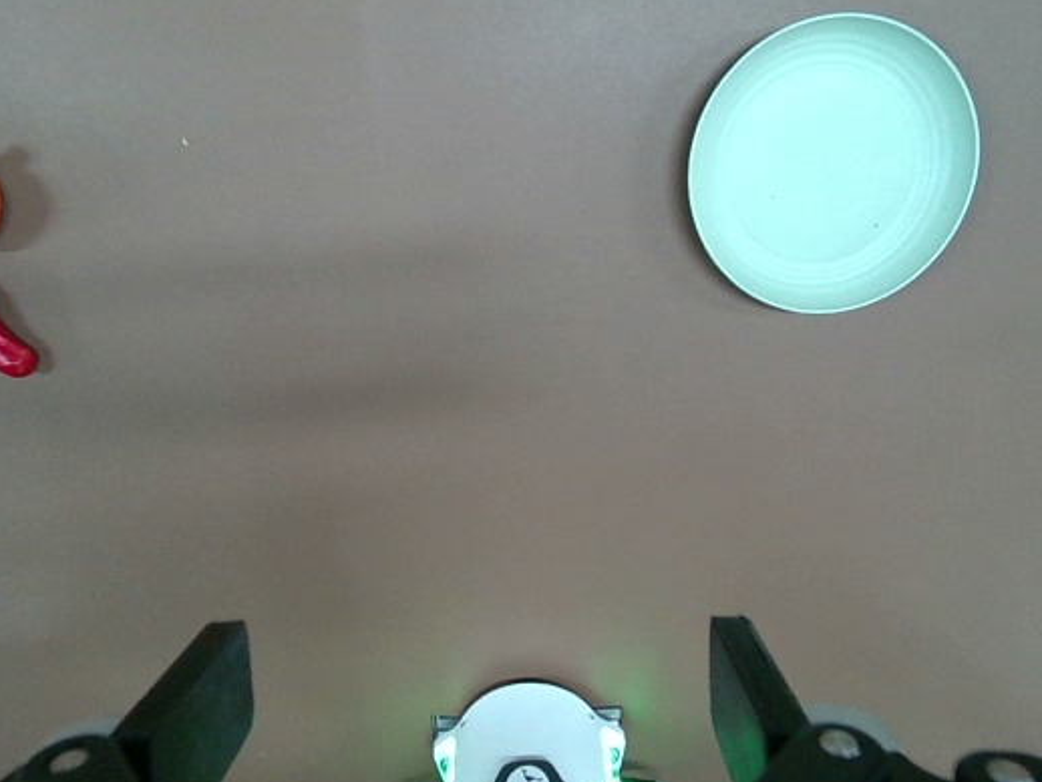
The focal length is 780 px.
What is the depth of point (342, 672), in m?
0.740
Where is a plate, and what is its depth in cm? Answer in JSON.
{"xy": [833, 159], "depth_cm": 60.5}
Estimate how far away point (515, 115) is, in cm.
59.5
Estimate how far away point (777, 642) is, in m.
0.738
